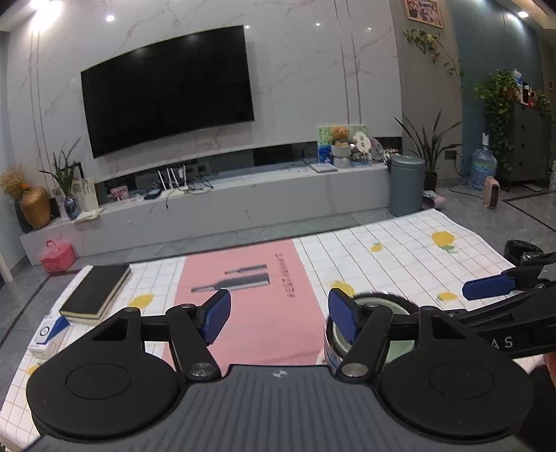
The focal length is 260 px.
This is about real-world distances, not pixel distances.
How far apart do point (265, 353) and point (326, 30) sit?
1952 mm

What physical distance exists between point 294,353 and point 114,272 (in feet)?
1.686

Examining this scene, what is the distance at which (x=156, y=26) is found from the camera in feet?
3.914

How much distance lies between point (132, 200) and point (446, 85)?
272.9 cm

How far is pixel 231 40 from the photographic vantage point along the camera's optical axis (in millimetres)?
1294

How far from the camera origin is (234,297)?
0.508 metres

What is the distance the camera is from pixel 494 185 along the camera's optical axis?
58.27 inches

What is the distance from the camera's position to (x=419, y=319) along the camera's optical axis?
0.084 metres

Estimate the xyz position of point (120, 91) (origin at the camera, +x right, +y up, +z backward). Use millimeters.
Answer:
(-1051, 935, -1303)

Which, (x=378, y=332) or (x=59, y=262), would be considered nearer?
(x=378, y=332)

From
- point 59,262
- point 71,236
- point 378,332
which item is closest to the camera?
point 378,332

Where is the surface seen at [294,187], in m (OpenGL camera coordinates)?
(0.098, 0.284, -1.636)

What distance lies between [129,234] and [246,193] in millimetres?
872

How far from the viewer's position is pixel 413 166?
1.430 m

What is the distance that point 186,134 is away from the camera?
161.1 cm

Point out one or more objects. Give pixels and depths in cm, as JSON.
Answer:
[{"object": "placemat", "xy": [264, 313], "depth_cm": 46.0}]

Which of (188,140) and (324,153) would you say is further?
(324,153)

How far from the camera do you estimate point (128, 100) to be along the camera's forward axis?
134.3cm
